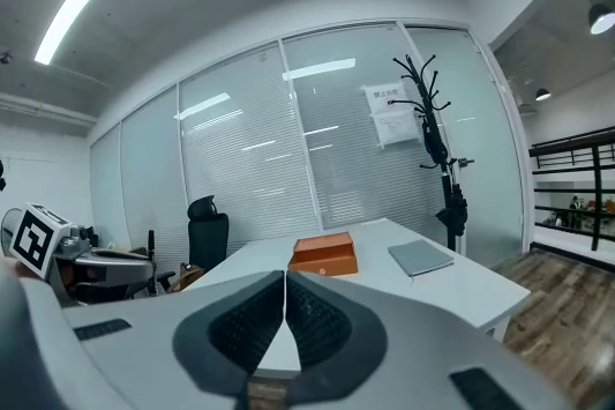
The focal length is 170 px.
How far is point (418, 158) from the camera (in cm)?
108.3
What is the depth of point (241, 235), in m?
1.352
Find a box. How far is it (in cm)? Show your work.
Pixel: (324, 254)
Edge pixels: (291, 258), (355, 252)
Span in pixels = √((355 − 291)² + (258 − 252)²) = 64 px
Real span ≈ 25.8 cm
Distance = focal length × real span / span in pixels = 170 × 25.8 / 64 = 68.5 cm
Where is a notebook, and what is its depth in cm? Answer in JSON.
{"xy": [420, 256], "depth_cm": 46.1}
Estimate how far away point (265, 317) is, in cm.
8.4
